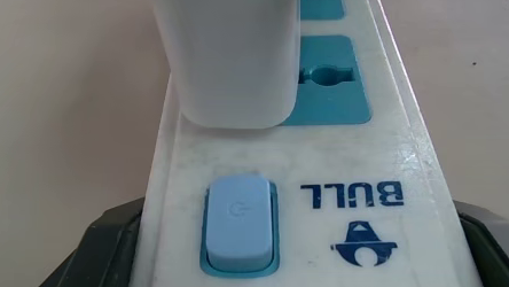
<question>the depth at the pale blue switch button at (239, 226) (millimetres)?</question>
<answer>The pale blue switch button at (239, 226) sits about 78 mm away.</answer>
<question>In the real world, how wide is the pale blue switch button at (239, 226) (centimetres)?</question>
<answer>Just about 1 cm.</answer>
